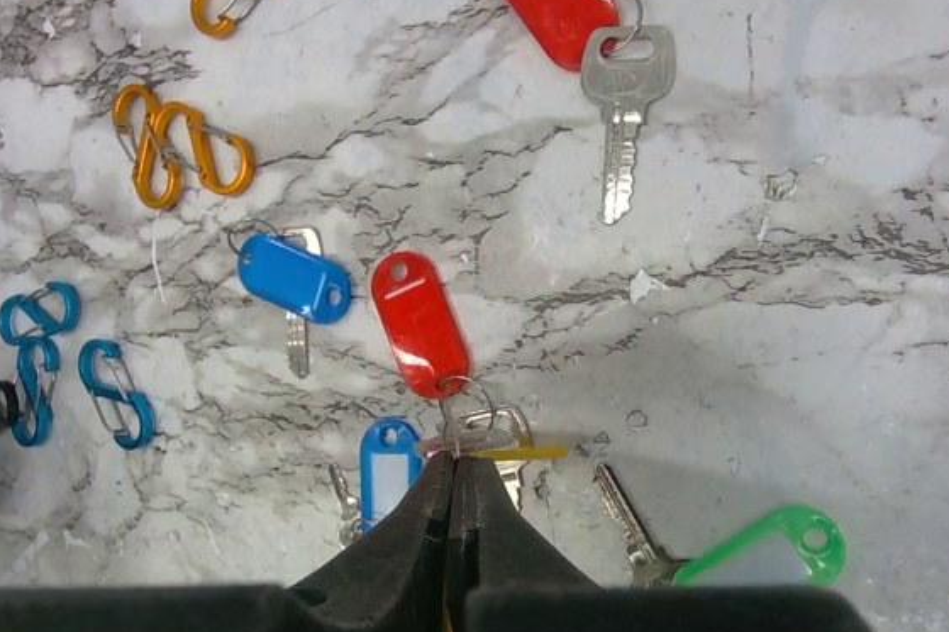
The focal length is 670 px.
Operator: Suppose the orange clip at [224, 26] gets flicked horizontally so it leaves the picture as soon as possible. Does it go right or left?
Robot: left
Operator: Wedging a spacer between the red tag at [409, 293] and the orange clip, should it be placed just right or left of the orange clip in the image?
Robot: right
